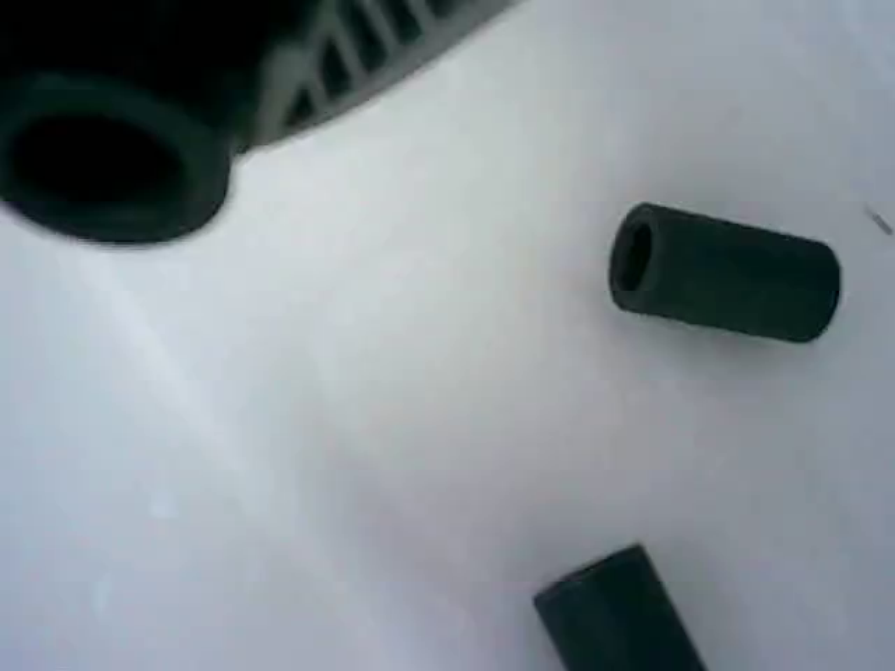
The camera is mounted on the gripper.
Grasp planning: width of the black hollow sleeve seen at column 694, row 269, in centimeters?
I'd put it at 1.8 cm.

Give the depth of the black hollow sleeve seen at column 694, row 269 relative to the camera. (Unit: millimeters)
It's 108 mm away.

